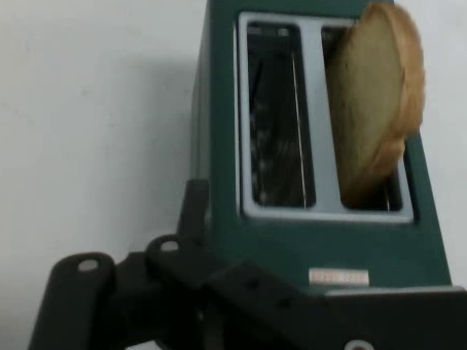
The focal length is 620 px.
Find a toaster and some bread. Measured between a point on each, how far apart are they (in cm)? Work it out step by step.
Toaster: at (222, 130), depth ≈ 35.5 cm
Bread: at (376, 112), depth ≈ 35.3 cm
Gap across the image ≈ 8.8 cm
Depth gap = 35.5 - 35.3 = 0.2 cm
Straight-line distance = √(gap across the image² + depth gap²) = √(8.8² + 0.2²) = 8.8 cm
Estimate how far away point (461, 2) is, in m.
0.670
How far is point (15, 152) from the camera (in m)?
0.502
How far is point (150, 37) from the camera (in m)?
0.585
